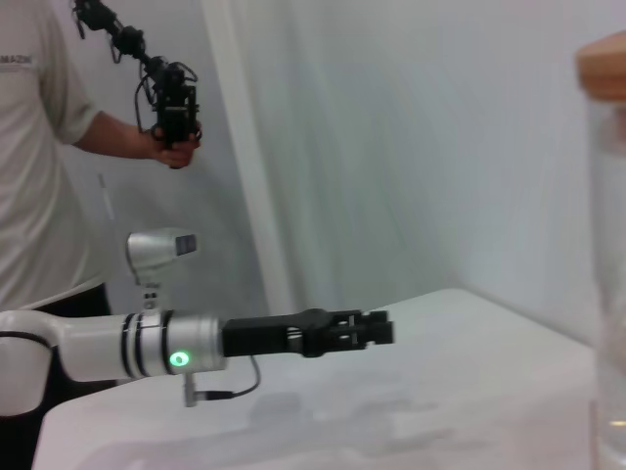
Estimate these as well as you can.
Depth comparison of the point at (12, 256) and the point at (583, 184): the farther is the point at (12, 256).
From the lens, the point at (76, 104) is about 1226 millimeters away.
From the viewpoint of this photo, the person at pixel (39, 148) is 1123 millimeters away.
